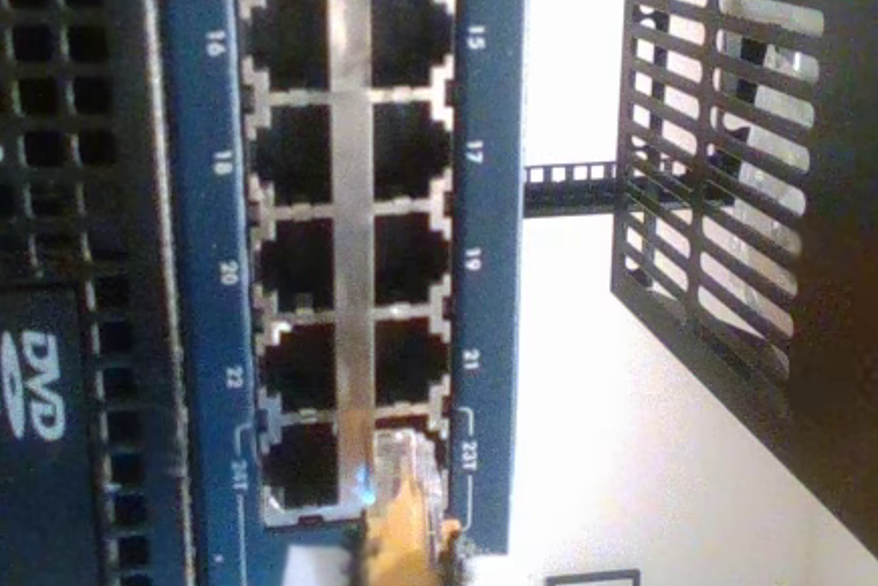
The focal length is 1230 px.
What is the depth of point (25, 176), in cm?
13.5
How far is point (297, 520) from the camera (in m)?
0.168
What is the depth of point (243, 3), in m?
0.144
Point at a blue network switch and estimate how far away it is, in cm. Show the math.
Position in the image: (493, 132)
Opposite edges: (178, 224), (517, 224)
Apparent span = 517 - 178 = 339 px
True span ≈ 4.3 cm
Distance from the camera = focal length * true span / apparent span = 1230 * 4.3 / 339 = 15.6 cm
